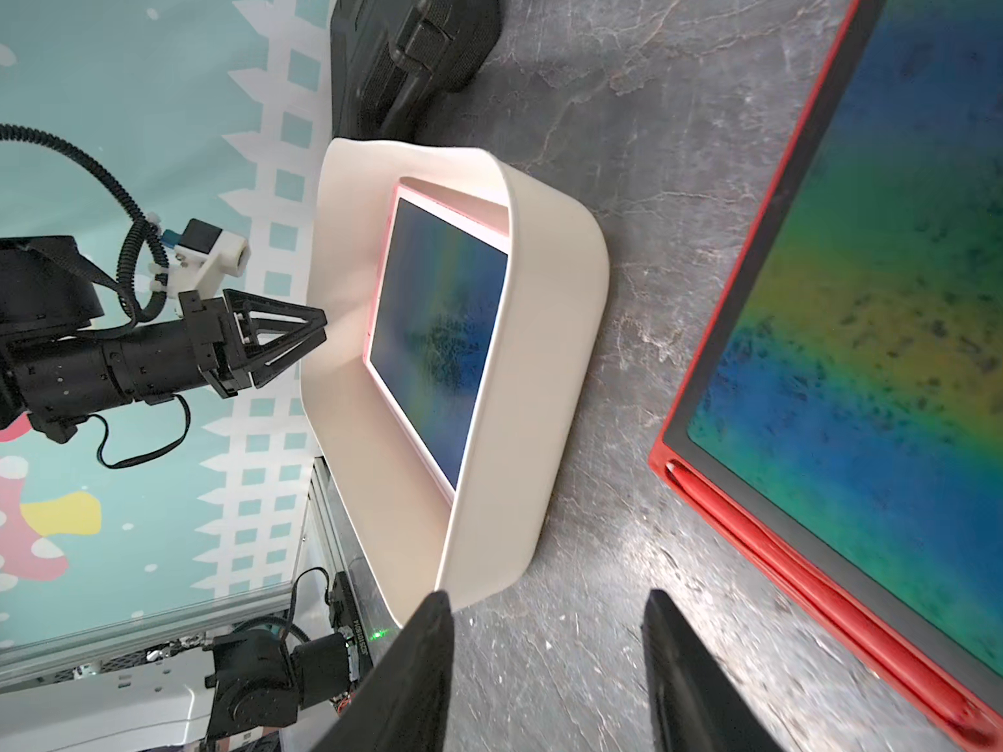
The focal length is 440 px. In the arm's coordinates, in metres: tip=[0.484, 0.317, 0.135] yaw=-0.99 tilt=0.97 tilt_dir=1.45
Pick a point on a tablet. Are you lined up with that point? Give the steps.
Tablet: pixel (931, 407)
Going straight down, the gripper lands at: (770, 539)
Gap right in the picture ≈ 0.051 m
Gap up in the picture ≈ 0.047 m
Picture right, in the arm's axes = (cos(yaw), sin(yaw)) = (cos(-0.99), sin(-0.99)) = (0.549, -0.836)
Picture up, in the arm's axes = (-sin(yaw), cos(yaw)) = (0.836, 0.549)
Move = gap right × picture right + gap up × picture up = 0.051 × (0.549, -0.836) + 0.047 × (0.836, 0.549) = (0.067, -0.017) m
Goal = tip + move = (0.484, 0.317) + (0.067, -0.017) = (0.551, 0.300) m
Distance to move = √(0.067² + (-0.017)²) = 0.069 m
Lined up (within 0.02 m)? 0.069 ≥ 0.02, so no
